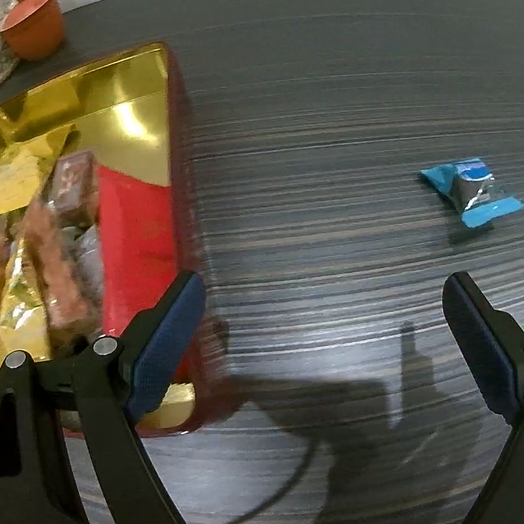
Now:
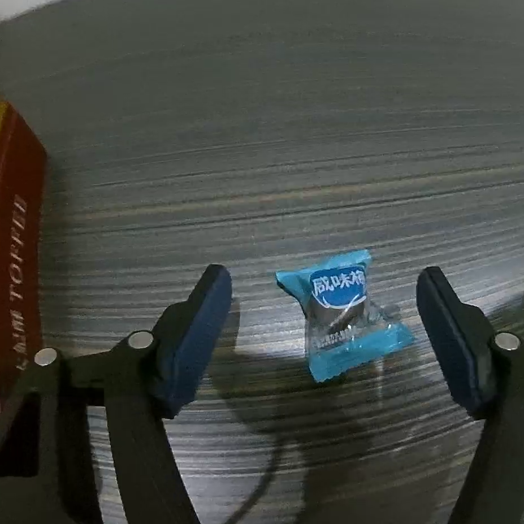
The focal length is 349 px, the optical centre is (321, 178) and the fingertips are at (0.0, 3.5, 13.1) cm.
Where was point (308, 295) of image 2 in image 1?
[452, 177]
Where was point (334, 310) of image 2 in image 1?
[476, 182]
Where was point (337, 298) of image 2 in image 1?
[475, 174]
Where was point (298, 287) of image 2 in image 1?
[440, 177]
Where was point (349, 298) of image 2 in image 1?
[483, 174]
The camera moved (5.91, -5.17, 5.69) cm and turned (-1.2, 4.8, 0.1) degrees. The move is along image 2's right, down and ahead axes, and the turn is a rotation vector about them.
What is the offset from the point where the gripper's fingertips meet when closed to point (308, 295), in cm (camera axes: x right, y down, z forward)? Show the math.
In image 1: (452, 177)
Lens distortion: small
Corrected for the turn = (452, 177) rotated by (1.2, -4.8, -0.1) degrees = (420, 170)
Parallax in y = 170 − 295 = -125 px
Pixels from centre = 170 − 178 = -8 px
Depth = (focal length × move down − pixels from centre × move ahead) / parallax = (349 × (-5.17) − (-8) × 5.69) / (-125) = (-1804.33 − (-45.52)) / (-125) = -1758.81 / (-125) = 14.1 cm
Right of the camera ≈ -0.5 cm
Down from the camera ≈ 4.9 cm
Offset = (right, down, depth) − fingertips = (-0.5, 4.9, 14.1) − (0.0, 3.5, 13.1) = (-0.5, 1.4, 1.0) cm
Between the fingers? maybe
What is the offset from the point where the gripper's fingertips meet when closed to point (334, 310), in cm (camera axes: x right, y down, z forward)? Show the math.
In image 1: (476, 182)
Lens distortion: noticeable, but triangulation still works here
Corrected for the turn = (476, 182) rotated by (1.2, -4.8, -0.1) degrees = (442, 174)
Parallax in y = 174 − 310 = -136 px
Pixels from centre = 174 − 178 = -4 px
Depth = (focal length × move down − pixels from centre × move ahead) / parallax = (349 × (-5.17) − (-4) × 5.69) / (-136) = (-1804.33 − (-22.76)) / (-136) = -1781.57 / (-136) = 13.1 cm
Right of the camera ≈ 0.5 cm
Down from the camera ≈ 5.2 cm
Offset = (right, down, depth) − fingertips = (0.5, 5.2, 13.1) − (0.0, 3.5, 13.1) = (0.5, 1.7, 0.0) cm
Between the fingers? maybe
